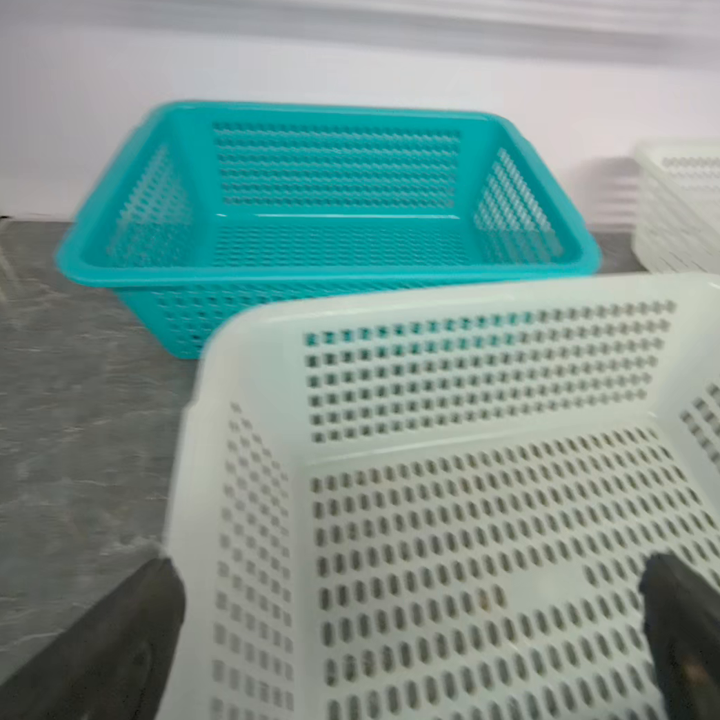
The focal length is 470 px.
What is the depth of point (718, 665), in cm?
6.7
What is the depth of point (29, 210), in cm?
50.1
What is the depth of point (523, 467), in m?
0.32
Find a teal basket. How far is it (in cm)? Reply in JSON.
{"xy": [248, 205], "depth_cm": 49.7}
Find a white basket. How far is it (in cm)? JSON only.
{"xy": [445, 456], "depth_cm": 32.1}
